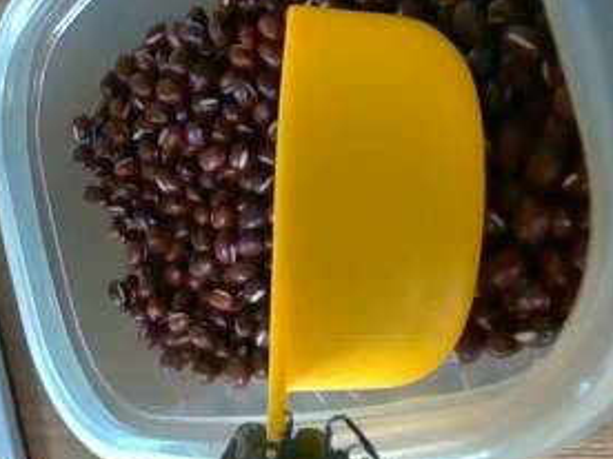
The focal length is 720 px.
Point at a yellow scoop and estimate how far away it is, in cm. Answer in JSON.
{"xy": [380, 129], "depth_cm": 9.7}
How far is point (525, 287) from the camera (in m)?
0.118
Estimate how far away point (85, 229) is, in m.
0.196
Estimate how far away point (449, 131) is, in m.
0.099
